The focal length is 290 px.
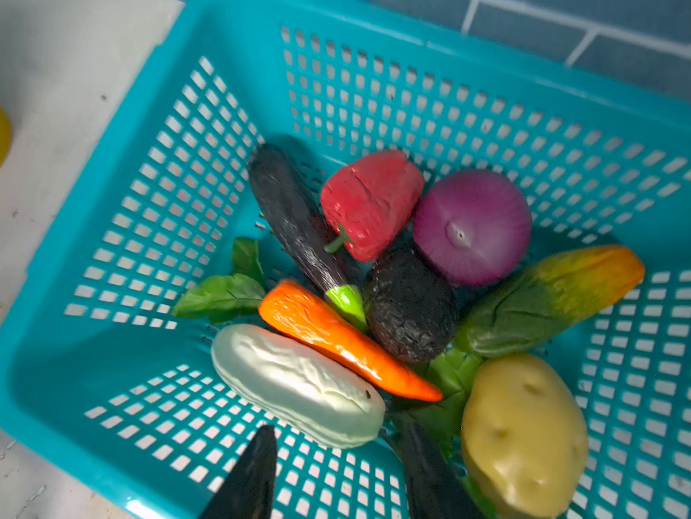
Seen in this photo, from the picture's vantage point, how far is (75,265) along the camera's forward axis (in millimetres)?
147

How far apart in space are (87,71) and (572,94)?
420 mm

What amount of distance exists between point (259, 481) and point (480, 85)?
19.1 centimetres

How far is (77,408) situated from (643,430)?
30.7cm

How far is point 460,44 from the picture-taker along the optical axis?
0.509 ft

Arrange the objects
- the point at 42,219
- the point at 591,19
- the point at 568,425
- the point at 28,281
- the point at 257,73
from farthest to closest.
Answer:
the point at 42,219
the point at 591,19
the point at 257,73
the point at 568,425
the point at 28,281

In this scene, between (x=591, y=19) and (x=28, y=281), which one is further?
(x=591, y=19)

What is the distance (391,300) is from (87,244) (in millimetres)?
174

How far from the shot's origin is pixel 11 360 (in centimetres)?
13.4

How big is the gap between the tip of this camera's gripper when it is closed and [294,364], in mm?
99

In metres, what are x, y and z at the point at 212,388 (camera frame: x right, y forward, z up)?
(-0.092, 0.196, -0.084)

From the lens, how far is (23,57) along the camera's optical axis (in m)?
0.306

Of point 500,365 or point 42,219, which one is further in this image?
point 42,219

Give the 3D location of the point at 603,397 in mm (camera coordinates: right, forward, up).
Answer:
(166, 192, -84)

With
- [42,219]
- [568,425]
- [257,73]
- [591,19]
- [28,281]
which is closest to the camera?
[28,281]

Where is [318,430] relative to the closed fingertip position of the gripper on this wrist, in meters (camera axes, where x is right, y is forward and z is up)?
(-0.013, 0.088, -0.047)

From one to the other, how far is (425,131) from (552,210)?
10.7cm

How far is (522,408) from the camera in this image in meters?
0.175

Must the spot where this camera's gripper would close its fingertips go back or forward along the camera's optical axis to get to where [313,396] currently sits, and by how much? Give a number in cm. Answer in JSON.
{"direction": "forward", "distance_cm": 8.7}

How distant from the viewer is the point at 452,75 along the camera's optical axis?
0.164m

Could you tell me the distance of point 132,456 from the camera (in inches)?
5.20

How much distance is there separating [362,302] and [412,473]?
0.131 metres

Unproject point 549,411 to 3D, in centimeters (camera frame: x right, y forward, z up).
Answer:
(11.8, 17.1, -8.3)

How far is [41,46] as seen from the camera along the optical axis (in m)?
0.308

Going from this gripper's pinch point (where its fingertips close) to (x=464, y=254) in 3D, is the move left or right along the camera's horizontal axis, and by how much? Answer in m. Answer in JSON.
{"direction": "right", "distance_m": 0.080}

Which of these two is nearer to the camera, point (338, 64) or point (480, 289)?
point (338, 64)

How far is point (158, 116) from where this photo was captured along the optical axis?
16.8 cm
